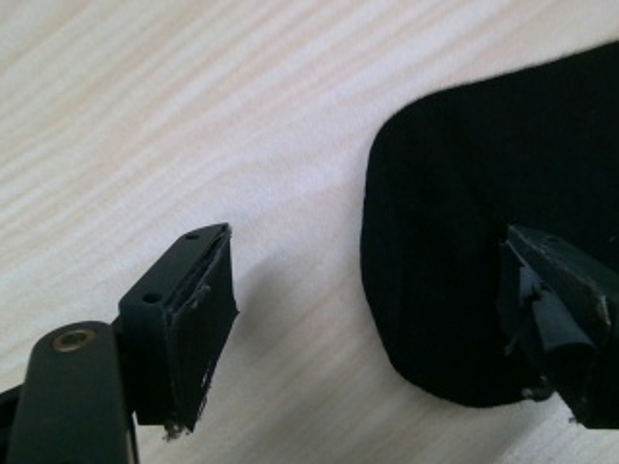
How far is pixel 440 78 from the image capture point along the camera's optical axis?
0.126m

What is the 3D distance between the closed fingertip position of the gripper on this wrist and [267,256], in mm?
27

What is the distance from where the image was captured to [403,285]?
0.093 metres

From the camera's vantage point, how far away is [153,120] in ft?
0.434

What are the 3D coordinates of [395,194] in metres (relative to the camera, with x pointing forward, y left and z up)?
(0.098, -0.020, 0.009)

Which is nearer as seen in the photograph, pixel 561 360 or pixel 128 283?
pixel 561 360

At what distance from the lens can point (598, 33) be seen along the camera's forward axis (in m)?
0.124

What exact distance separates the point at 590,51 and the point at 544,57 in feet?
0.046

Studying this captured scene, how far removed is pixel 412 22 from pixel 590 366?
11.1 centimetres

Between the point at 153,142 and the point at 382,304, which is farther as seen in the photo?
the point at 153,142

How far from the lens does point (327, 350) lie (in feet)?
0.360

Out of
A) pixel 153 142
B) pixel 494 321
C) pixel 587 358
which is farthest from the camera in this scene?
pixel 153 142

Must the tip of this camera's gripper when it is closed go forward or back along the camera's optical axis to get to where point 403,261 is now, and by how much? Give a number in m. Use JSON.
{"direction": "back", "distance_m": 0.019}

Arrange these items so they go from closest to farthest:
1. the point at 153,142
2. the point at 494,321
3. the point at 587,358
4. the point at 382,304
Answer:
the point at 587,358 → the point at 494,321 → the point at 382,304 → the point at 153,142

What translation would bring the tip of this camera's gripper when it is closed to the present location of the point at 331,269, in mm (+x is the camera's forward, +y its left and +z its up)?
(2, 9, -3)

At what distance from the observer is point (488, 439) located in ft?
0.330

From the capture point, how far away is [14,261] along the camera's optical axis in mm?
125

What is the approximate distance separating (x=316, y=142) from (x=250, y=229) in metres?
0.032

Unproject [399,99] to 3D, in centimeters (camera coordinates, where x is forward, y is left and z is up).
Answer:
(12.6, -2.7, 4.0)

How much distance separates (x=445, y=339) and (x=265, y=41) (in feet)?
0.347

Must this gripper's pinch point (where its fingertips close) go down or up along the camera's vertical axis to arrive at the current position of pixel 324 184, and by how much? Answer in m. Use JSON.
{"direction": "up", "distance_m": 0.021}

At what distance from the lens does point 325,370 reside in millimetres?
109

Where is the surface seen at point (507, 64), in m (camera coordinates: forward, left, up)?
(0.125, -0.060, 0.051)

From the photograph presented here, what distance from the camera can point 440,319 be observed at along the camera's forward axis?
0.091 meters

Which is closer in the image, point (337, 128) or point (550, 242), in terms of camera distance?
point (550, 242)

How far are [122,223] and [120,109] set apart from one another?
38 mm

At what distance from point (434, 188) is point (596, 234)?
0.127 feet
